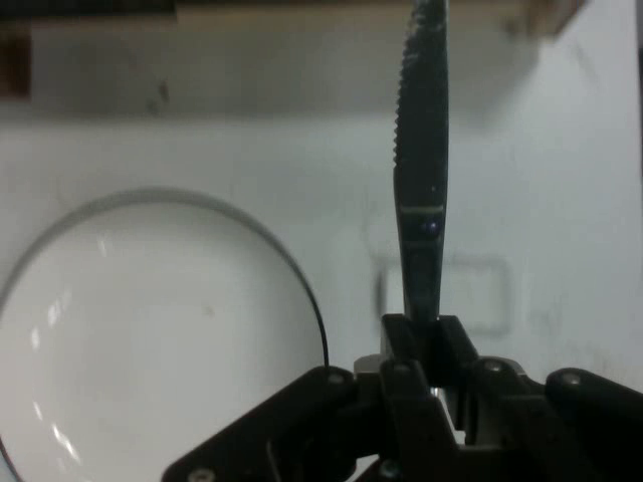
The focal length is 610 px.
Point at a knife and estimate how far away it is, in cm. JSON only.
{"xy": [420, 201], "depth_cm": 16.6}
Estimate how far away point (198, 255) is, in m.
0.337
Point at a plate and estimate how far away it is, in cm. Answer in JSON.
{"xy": [150, 340], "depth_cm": 33.4}
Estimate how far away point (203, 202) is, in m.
0.340
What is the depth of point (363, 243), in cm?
33.8
